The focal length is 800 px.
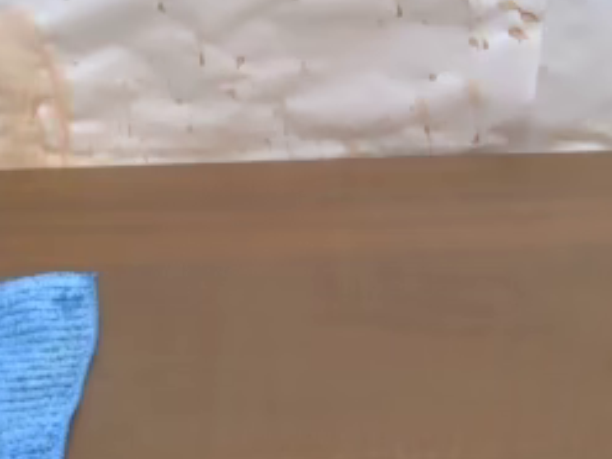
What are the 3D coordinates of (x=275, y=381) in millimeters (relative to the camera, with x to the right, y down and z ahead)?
(-15, 74, 386)

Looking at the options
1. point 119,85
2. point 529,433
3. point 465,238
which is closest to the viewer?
point 529,433

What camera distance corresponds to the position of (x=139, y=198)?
55.8 cm

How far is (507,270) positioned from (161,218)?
0.737ft

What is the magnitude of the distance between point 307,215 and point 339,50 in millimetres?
139

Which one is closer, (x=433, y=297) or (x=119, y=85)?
(x=433, y=297)

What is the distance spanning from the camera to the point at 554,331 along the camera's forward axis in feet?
1.407

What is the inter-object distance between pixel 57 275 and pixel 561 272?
0.295 metres

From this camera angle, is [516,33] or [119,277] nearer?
[119,277]

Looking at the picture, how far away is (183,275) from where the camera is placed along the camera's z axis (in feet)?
1.546

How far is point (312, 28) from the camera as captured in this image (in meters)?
0.589

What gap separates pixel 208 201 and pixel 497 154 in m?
0.242

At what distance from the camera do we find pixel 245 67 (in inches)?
23.46

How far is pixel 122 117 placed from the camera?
60.0 cm

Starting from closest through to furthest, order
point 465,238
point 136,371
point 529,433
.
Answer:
point 529,433 < point 136,371 < point 465,238

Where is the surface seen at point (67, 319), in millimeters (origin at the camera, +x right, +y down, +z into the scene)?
(-125, 47, 417)

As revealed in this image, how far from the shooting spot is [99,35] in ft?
1.880

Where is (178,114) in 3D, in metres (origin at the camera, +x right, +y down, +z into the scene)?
(-0.096, -0.086, 0.604)

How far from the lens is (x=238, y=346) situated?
1.346 ft

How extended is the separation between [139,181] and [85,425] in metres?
0.260

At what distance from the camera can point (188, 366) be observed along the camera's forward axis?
0.394 m

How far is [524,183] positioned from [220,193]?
0.223m

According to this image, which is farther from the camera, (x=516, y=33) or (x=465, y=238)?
(x=516, y=33)
